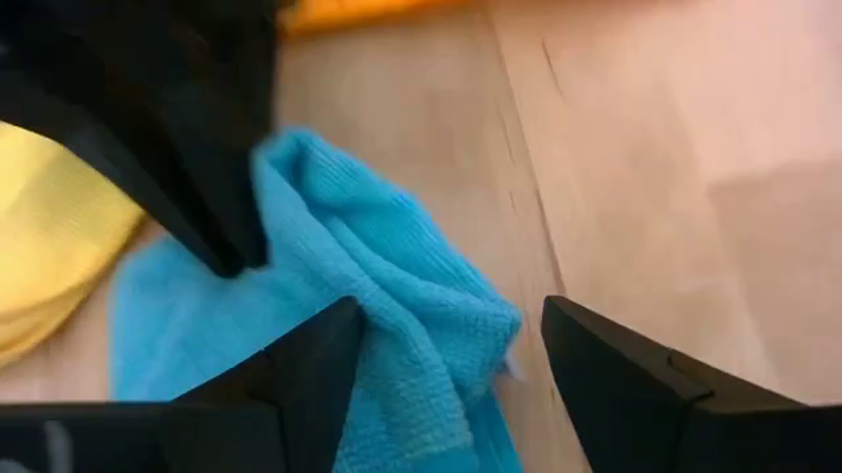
Would the gripper have to move left or right to meet the blue towel @ [358, 245]? Answer: Left
What is the Euclidean distance from the gripper fingertips to the yellow towel @ [69, 216] (centimeters)? Answer: 16.0 centimetres
what's the forward distance to the blue towel @ [358, 245] from the fingertips along the approach axis
Answer in centimeters. Answer: 2.4 centimetres
